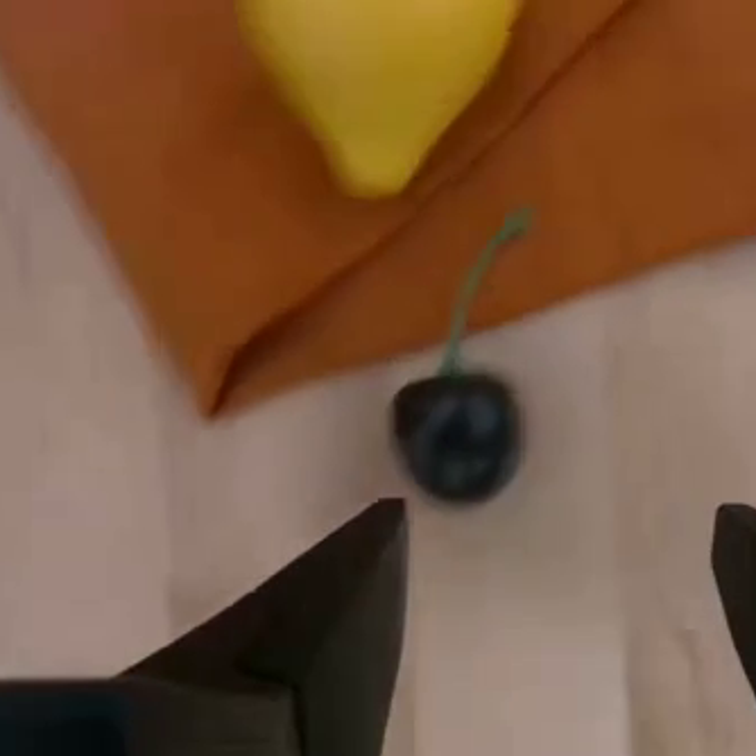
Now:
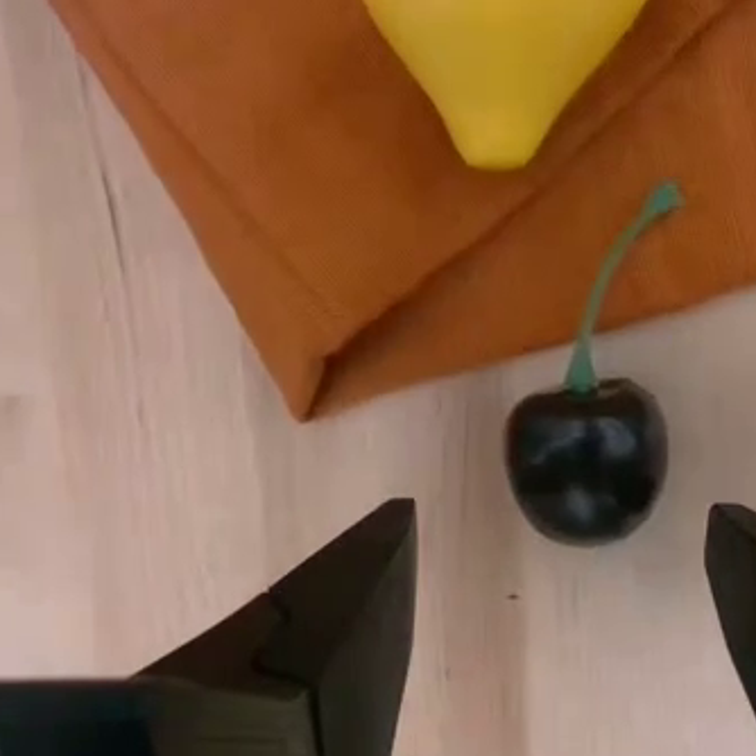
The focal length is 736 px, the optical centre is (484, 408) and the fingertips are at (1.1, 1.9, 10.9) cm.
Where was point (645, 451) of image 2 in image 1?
[506, 425]
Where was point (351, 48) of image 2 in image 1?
[251, 93]
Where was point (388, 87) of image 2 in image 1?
[278, 126]
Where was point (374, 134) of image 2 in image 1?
[270, 164]
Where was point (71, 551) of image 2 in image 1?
out of view
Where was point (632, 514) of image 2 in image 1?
[497, 480]
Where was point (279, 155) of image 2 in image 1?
[189, 178]
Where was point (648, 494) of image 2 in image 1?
[510, 462]
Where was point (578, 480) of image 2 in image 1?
[453, 449]
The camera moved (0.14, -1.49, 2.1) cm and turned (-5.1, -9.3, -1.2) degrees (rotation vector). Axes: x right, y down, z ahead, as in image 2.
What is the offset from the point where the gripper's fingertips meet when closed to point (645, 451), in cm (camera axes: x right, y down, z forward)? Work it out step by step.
In image 1: (506, 425)
Lens distortion: small
With the camera's turn undone = (506, 425) rotated by (5.1, 9.3, 1.2) degrees = (628, 361)
Parallax in y = 361 - 451 = -90 px
Pixels from centre = 361 - 408 = -47 px
Depth = (focal length * move down - pixels from centre * move ahead) / parallax = (736 * (-1.49) - (-47) * 2.1) / (-90) = (-1096.64 - (-98.7)) / (-90) = -997.94 / (-90) = 11.1 cm
Right of the camera = (x - centre x) * depth / focal length = (645 - 484) * 11.1 / 736 = 2.4 cm
Down from the camera = (y - centre y) * depth / focal length = (451 - 408) * 11.1 / 736 = 0.6 cm
Offset = (right, down, depth) - fingertips = (2.4, 0.6, 11.1) - (1.1, 1.9, 10.9) = (1.3, -1.3, 0.2) cm
Between the fingers? maybe
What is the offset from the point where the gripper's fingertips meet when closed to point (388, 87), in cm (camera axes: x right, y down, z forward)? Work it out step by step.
In image 1: (278, 126)
Lens distortion: small
With the camera's turn undone = (278, 126) rotated by (5.1, 9.3, 1.2) degrees = (404, 55)
Parallax in y = 55 - 87 = -32 px
Pixels from centre = 55 - 408 = -353 px
Depth = (focal length * move down - pixels from centre * move ahead) / parallax = (736 * (-1.49) - (-353) * 2.1) / (-32) = (-1096.64 - (-741.3)) / (-32) = -355.34 / (-32) = 11.1 cm
Right of the camera = (x - centre x) * depth / focal length = (388 - 484) * 11.1 / 736 = -1.4 cm
Down from the camera = (y - centre y) * depth / focal length = (87 - 408) * 11.1 / 736 = -4.8 cm
Offset = (right, down, depth) - fingertips = (-1.4, -4.8, 11.1) - (1.1, 1.9, 10.9) = (-2.5, -6.7, 0.2) cm
Between the fingers? no
